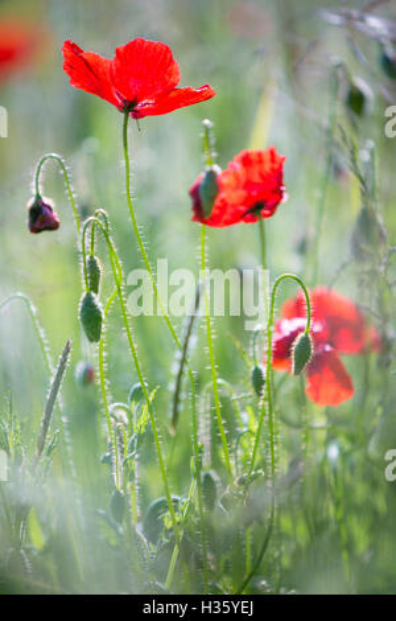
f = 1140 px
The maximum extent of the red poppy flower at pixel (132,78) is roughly 7 centimetres.
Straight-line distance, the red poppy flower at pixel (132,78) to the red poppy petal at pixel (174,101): 2 centimetres.
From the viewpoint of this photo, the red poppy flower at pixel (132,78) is 52 centimetres away.
